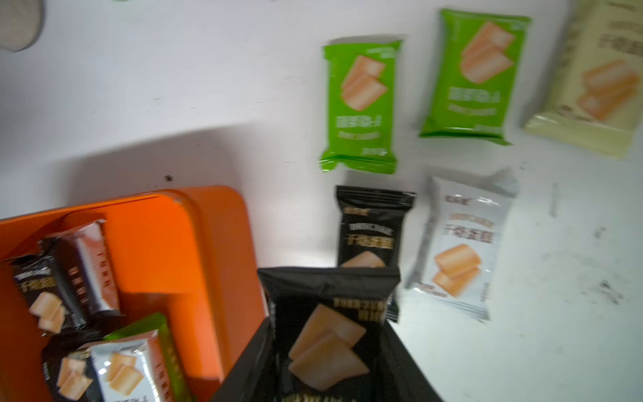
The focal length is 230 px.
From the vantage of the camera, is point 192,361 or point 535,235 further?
point 192,361

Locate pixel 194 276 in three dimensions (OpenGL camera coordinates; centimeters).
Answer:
(-10.6, -6.1, -18.9)

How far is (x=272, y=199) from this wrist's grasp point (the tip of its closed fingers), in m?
0.103

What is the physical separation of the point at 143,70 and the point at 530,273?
1.059 ft

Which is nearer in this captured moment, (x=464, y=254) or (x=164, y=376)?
(x=464, y=254)

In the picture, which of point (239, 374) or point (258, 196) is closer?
point (239, 374)

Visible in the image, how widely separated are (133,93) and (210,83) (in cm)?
6.9

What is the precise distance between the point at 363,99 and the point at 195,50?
13.6 cm

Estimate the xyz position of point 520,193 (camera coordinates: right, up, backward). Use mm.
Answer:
(134, 3, -151)

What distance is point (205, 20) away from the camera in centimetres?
17.2

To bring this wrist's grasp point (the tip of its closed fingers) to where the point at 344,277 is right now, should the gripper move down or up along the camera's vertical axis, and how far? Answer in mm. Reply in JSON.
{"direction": "up", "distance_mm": 27}

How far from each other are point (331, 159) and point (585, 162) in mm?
164

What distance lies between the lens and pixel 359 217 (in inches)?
6.03

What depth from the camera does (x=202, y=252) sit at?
126mm

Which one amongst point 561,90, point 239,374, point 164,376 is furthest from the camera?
point 164,376

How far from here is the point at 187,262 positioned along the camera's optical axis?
0.188 m

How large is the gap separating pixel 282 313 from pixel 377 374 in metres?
0.037

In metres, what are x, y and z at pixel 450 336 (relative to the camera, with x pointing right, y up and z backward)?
(0.096, -0.095, -0.167)

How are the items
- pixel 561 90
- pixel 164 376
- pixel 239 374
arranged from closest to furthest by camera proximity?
pixel 239 374 < pixel 561 90 < pixel 164 376

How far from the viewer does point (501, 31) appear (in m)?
0.135

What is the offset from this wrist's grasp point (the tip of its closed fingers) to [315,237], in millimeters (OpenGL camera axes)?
(-5, 23, -79)

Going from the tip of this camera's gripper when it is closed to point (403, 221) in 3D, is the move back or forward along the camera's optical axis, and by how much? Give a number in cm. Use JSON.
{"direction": "forward", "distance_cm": 5.6}

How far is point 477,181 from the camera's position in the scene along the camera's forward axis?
15.5cm

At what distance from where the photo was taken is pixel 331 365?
0.076m

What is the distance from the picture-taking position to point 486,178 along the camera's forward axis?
0.154m

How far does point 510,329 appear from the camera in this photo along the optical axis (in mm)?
160

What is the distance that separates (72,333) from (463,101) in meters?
0.332
